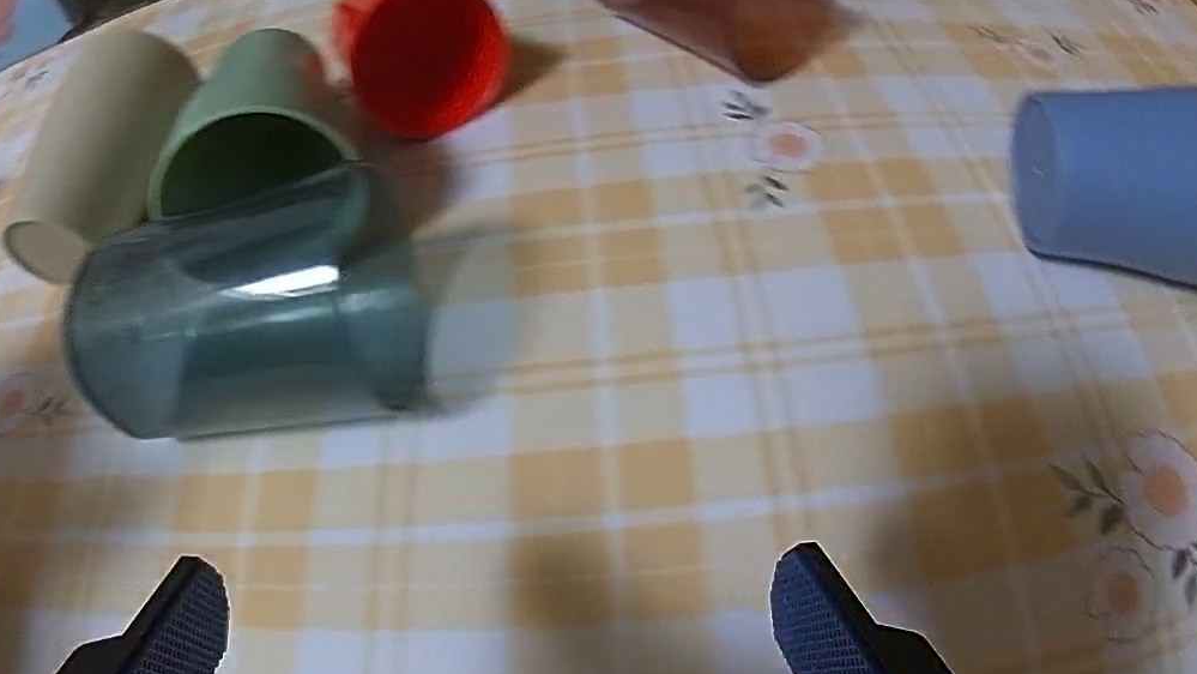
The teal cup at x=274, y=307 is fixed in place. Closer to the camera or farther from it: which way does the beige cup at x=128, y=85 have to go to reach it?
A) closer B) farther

A

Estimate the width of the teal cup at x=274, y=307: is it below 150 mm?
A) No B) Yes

B

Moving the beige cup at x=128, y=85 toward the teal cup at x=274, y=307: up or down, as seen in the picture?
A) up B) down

B

